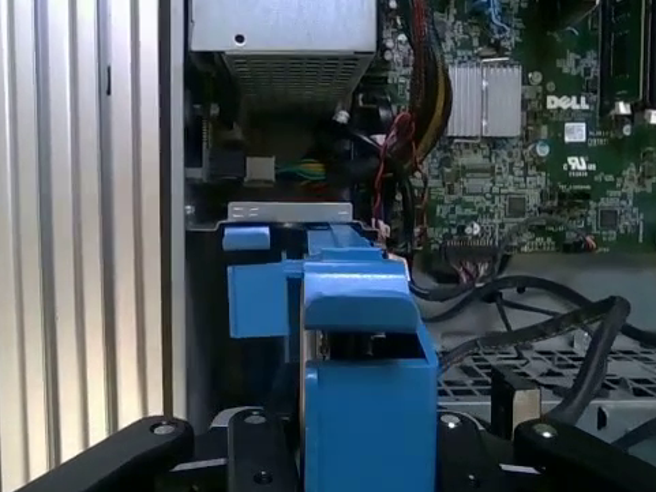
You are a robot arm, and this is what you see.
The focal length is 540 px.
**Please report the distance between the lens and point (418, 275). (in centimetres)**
34.4

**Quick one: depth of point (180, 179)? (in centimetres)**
17.7

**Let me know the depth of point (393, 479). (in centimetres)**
9.8

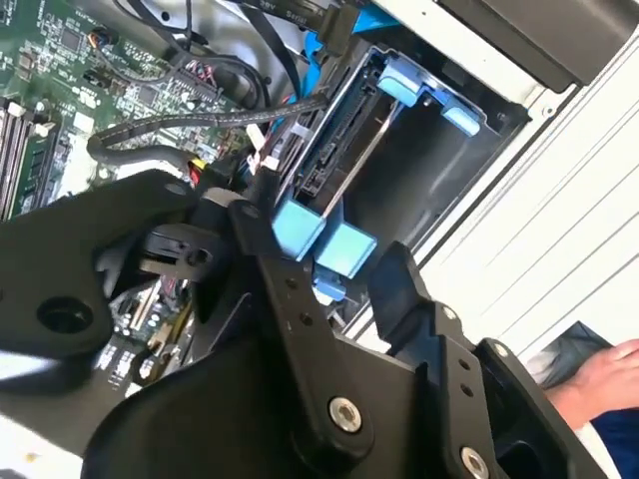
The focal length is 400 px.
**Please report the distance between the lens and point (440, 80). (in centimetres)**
16.0

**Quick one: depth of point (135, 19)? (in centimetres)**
27.8

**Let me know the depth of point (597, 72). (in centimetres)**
14.2

